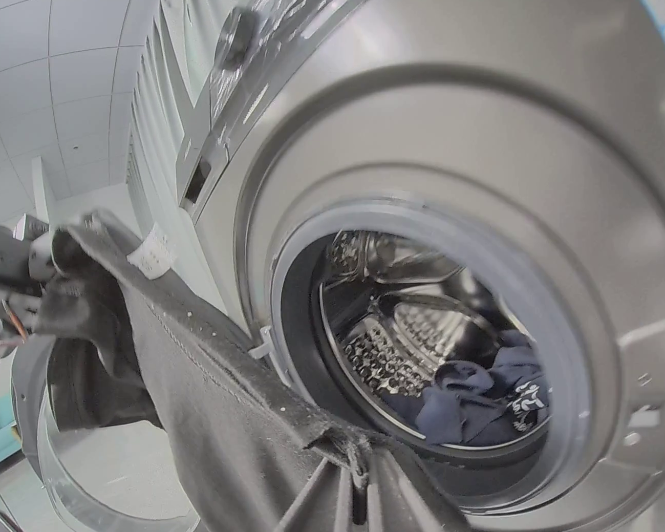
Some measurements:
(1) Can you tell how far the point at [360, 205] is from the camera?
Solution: 175 millimetres
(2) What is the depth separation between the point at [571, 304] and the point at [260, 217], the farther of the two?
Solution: 178 millimetres
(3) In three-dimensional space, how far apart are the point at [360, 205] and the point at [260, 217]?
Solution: 140 millimetres
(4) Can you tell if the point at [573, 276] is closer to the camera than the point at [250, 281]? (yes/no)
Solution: yes
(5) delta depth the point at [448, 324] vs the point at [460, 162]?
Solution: 352 millimetres
